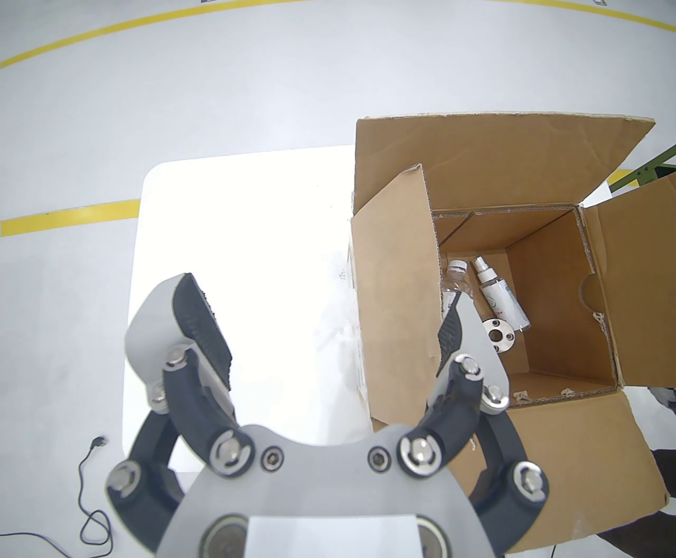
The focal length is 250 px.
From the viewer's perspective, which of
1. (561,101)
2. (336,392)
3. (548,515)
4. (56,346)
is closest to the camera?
(548,515)

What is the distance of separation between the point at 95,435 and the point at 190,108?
5.270ft

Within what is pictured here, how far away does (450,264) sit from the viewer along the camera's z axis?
1.395 feet

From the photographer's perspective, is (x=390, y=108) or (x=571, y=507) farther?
(x=390, y=108)

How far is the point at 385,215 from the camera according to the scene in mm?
247

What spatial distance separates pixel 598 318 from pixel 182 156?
156.9 cm

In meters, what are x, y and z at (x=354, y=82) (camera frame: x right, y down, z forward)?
(0.141, -1.088, 1.327)

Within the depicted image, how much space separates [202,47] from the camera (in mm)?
1398

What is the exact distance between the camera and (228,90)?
4.324ft

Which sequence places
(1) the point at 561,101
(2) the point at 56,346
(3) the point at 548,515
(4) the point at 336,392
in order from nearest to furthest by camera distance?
1. (3) the point at 548,515
2. (4) the point at 336,392
3. (2) the point at 56,346
4. (1) the point at 561,101

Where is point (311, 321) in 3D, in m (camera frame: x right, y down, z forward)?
(-0.029, 0.069, 0.452)

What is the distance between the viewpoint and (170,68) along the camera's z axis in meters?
1.363

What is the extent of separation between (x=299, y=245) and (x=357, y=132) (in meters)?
0.279

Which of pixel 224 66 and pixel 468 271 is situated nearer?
pixel 468 271

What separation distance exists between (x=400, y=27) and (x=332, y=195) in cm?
171.5

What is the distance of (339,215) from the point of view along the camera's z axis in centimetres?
49.2

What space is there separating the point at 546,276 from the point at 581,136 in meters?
0.214

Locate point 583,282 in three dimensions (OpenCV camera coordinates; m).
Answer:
(0.335, 0.001, 0.310)

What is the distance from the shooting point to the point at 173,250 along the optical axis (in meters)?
0.477

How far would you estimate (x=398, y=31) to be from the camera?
1.422 m

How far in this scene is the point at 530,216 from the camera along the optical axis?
1.093 ft

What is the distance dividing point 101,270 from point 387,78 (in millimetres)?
1758

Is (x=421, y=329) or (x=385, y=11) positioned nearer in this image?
(x=421, y=329)
